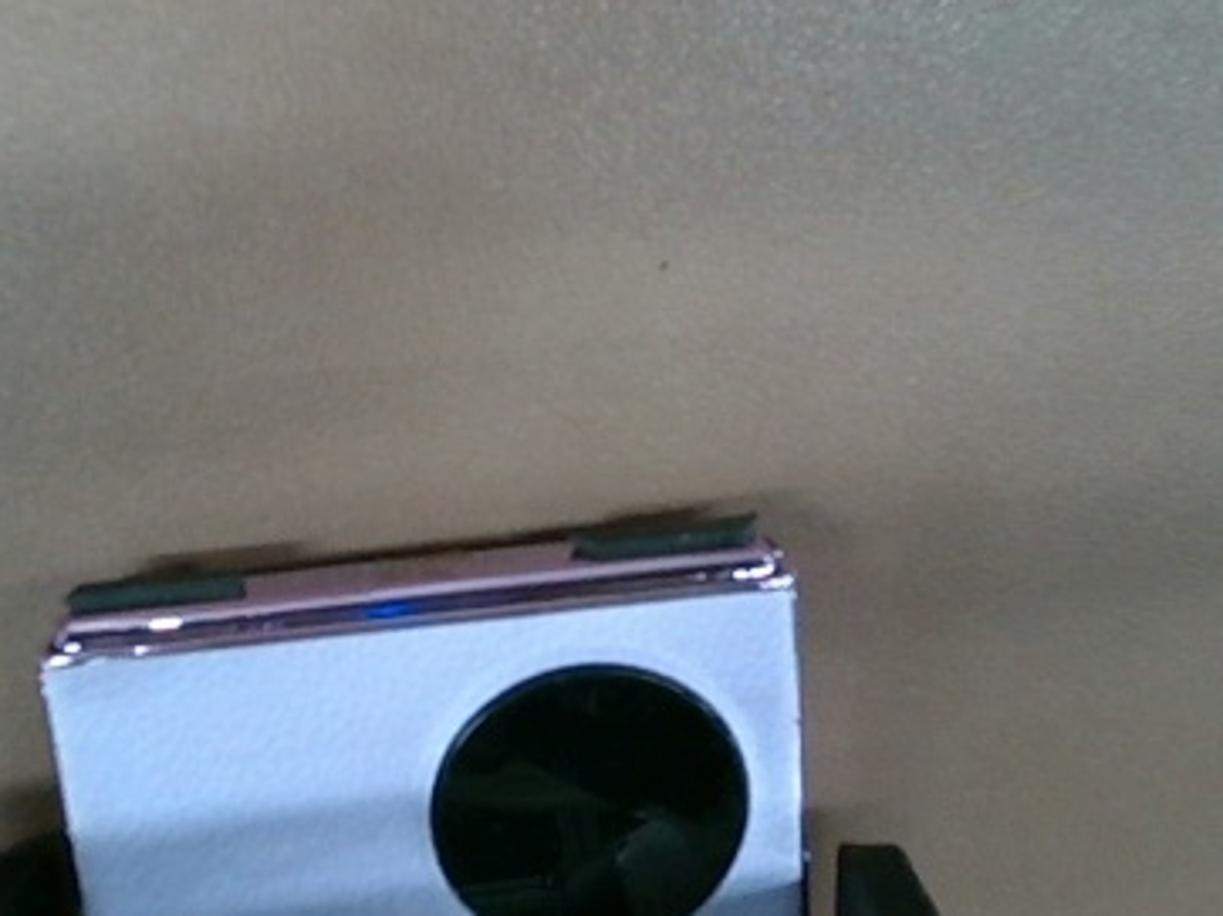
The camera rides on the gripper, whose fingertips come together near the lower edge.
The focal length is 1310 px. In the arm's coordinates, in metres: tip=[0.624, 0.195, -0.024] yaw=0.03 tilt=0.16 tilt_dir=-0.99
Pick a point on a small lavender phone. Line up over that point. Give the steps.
Small lavender phone: pixel (261, 904)
Going straight down, the gripper lands at: (455, 875)
Error right in the image ≈ -0.019 m
Error up in the image ≈ 0.018 m, ignoring height (the point only appears below the landing spot because of the viewpoint)
Image right, in the arm's axes = (cos(yaw), sin(yaw)) = (cos(0.03), sin(0.03)) = (1.000, 0.030)
Image up, in the arm's axes = (-sin(yaw), cos(yaw)) = (-0.030, 1.000)
Move = error right × image right + error up × image up = -0.019 × (1.000, 0.030) + 0.018 × (-0.030, 1.000) = (-0.020, 0.017) m
Target = tip + move = (0.624, 0.195) + (-0.020, 0.017) = (0.604, 0.212) m
Distance to move = √((-0.020)² + 0.017²) = 0.026 m
Already lined up (within 0.02 m)? 0.026 ≥ 0.02, so no
